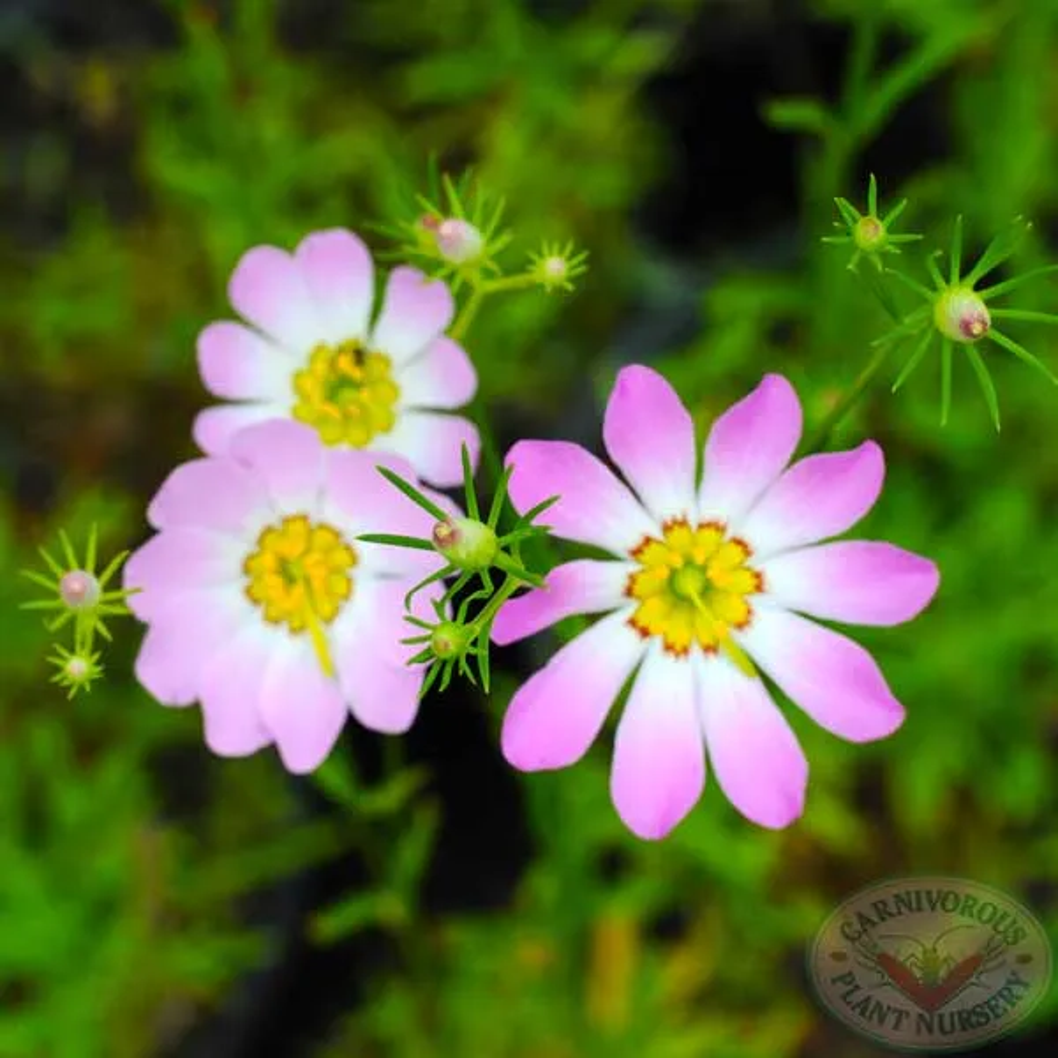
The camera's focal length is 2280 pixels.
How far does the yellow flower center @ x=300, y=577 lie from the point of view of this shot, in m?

0.266

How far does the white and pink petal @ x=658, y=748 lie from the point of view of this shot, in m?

0.245

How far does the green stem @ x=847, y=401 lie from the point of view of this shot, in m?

0.241

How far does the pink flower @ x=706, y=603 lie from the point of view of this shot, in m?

0.258

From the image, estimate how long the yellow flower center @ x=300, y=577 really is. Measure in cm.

1.9

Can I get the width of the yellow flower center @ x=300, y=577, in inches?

0.5

